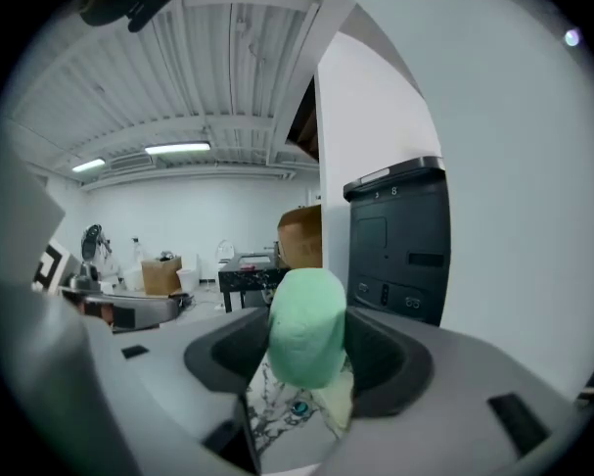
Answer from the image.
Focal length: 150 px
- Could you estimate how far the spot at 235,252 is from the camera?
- 3.432 m
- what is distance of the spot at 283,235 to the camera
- 1.183 m
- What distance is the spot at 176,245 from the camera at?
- 3.046 m
